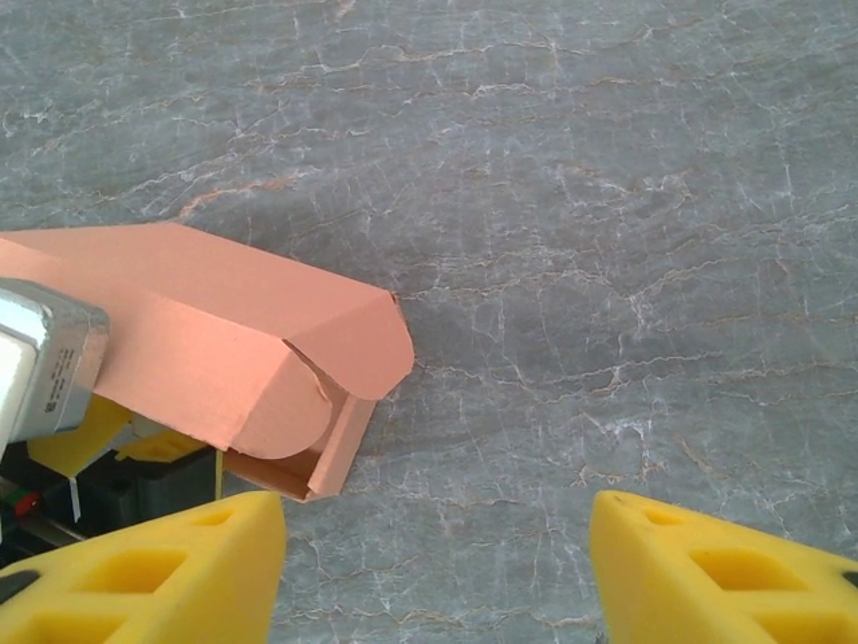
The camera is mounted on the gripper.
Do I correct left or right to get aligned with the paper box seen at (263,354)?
Left, that's it.
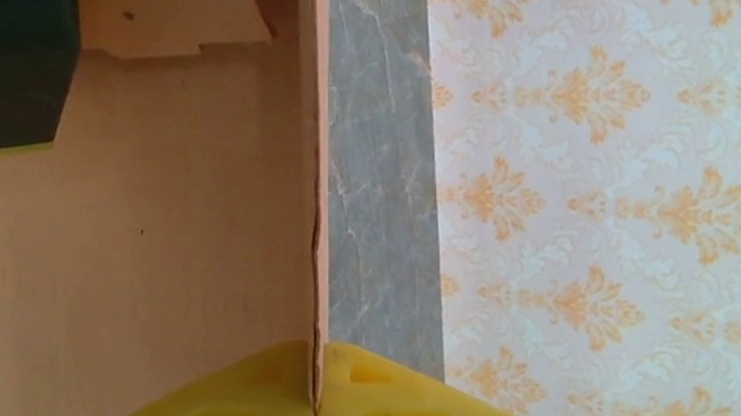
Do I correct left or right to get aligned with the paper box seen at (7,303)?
Left, that's it.
